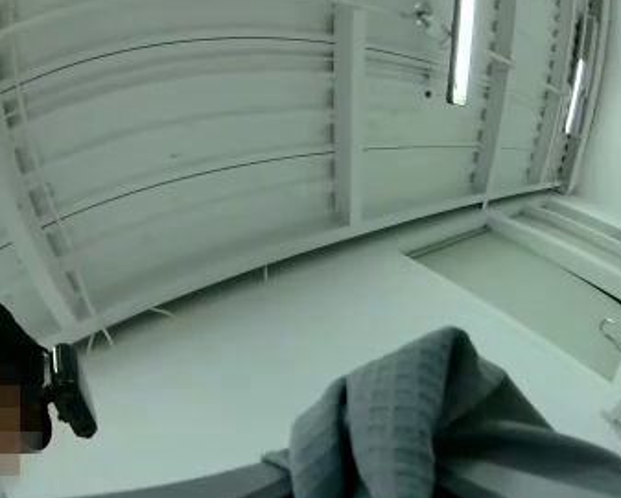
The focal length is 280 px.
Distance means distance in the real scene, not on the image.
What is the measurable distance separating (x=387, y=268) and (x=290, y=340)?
0.795 metres

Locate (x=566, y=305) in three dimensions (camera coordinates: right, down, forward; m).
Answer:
(1.757, 0.310, 1.386)

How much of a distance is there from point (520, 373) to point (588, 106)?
157.18 inches

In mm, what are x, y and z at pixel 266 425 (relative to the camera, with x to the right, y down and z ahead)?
(-178, 597, 849)

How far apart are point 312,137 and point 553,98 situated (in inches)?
123.87

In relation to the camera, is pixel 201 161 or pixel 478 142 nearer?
pixel 201 161

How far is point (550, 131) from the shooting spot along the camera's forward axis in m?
2.604

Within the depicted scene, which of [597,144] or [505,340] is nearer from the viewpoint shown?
[505,340]

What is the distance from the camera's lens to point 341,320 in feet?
4.228

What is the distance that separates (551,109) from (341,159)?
2.988 m

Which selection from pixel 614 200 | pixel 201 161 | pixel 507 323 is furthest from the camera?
pixel 614 200

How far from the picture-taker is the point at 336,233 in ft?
6.011

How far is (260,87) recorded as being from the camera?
1.518 m

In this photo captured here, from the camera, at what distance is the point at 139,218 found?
140.3 centimetres

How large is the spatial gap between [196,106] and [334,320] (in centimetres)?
128.4

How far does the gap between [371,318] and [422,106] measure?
1.740 m

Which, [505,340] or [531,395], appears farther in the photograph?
[505,340]

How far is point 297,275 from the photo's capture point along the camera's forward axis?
5.569ft

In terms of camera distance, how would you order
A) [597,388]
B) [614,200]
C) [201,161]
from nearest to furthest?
[597,388]
[201,161]
[614,200]

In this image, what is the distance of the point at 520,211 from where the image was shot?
267.7 cm

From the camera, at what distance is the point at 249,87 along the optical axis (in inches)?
58.59

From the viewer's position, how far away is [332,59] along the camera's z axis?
1.632 m

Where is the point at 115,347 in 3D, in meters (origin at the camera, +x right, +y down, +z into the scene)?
(-1.053, 0.460, 1.308)
